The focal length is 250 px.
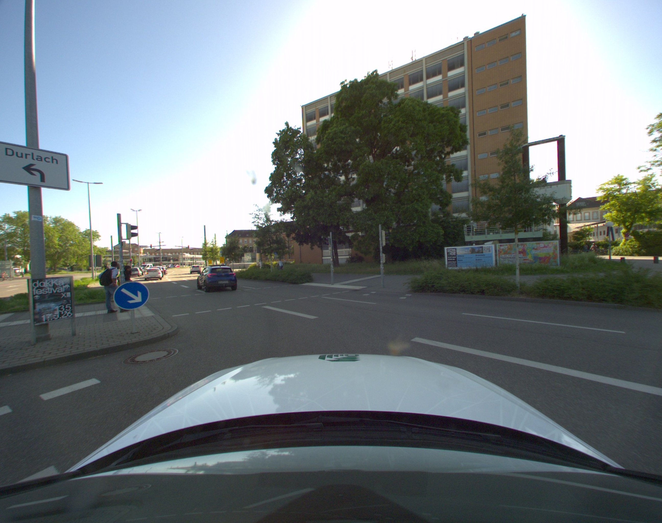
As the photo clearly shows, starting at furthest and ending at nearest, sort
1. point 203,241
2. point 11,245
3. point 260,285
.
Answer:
1. point 11,245
2. point 203,241
3. point 260,285

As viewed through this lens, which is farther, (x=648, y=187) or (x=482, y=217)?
(x=648, y=187)

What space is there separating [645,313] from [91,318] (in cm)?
1570

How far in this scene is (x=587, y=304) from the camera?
24.7 feet

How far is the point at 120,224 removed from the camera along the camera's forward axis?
9147mm

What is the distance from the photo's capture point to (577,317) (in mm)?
6135

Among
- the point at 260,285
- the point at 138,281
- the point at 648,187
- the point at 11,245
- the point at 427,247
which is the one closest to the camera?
the point at 138,281

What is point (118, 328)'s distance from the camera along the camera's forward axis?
5302 mm

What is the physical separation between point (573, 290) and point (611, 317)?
2.05 metres

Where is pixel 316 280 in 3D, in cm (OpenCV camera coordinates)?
(-151, 165, 1993)

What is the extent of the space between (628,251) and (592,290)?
37737mm

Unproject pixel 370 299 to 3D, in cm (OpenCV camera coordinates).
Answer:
(142, 159, 1005)

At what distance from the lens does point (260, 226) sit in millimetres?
22176

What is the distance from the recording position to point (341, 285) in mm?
16148

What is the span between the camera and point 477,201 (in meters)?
10.7

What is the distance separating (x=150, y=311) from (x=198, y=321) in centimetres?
330

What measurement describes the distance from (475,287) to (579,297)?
2.94 meters

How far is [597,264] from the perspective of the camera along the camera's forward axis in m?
15.8

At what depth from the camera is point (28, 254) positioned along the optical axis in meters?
76.5

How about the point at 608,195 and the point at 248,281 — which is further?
the point at 608,195

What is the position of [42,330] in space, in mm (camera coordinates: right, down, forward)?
(-7537, 1785, 6356)

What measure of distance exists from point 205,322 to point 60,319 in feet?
17.1

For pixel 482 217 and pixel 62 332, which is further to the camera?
pixel 482 217
